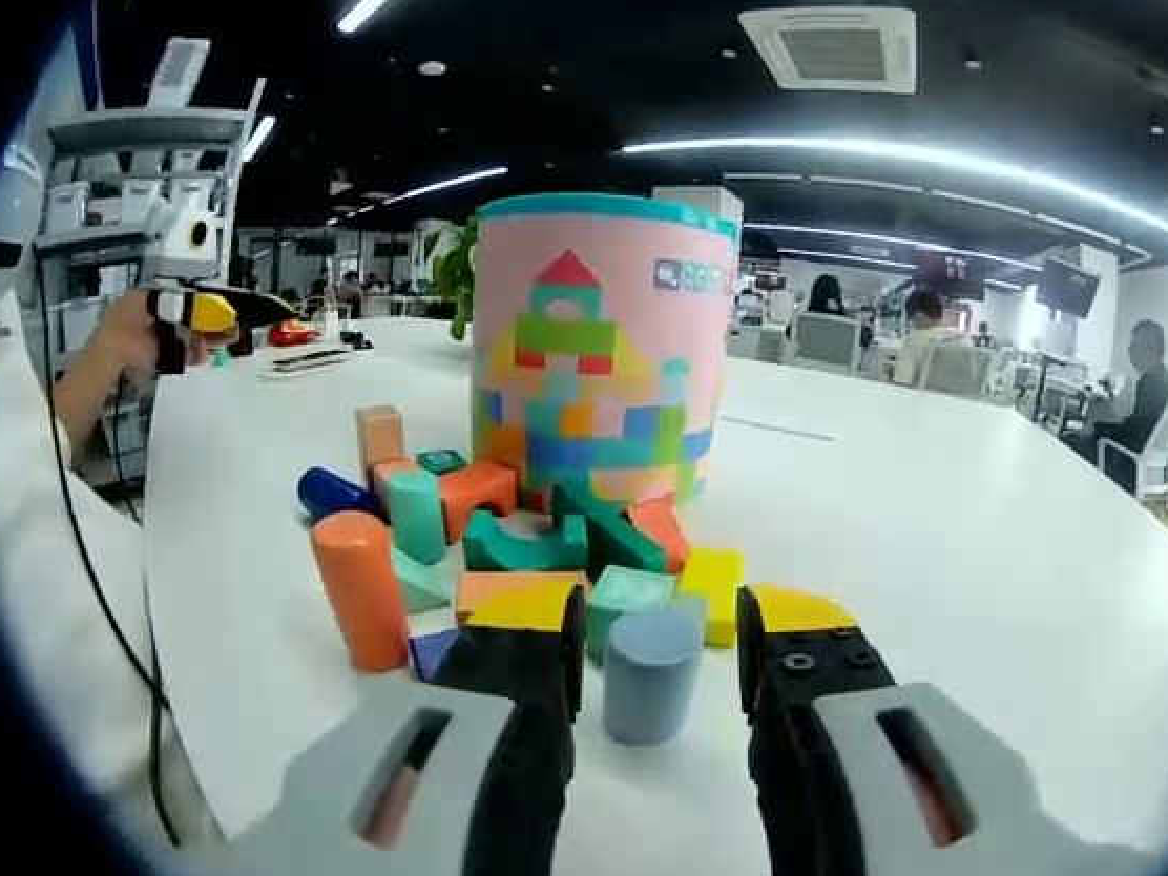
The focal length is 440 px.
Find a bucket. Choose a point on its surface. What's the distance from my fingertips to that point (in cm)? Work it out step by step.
Where the fingertips would meet: pixel (682, 569), depth: about 12.8 cm
Bucket: pixel (601, 290), depth: about 24.7 cm
Forward = object depth - fingertip depth = 24.7 - 12.8 = 11.9 cm
Right of the fingertips: about -3.6 cm
Down from the fingertips: about -11.1 cm
Distance = sqrt(forward^2 + right^2 + down^2) = sqrt(11.9^2 + (-3.6)^2 + (-11.1)^2) = 16.7 cm
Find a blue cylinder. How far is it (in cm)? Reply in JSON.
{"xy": [654, 652], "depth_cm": 10.9}
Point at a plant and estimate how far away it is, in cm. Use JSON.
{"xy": [452, 274], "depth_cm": 73.8}
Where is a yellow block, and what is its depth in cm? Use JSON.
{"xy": [715, 570], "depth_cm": 19.9}
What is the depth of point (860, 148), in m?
3.188
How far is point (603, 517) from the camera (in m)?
0.218
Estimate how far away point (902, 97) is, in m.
2.290
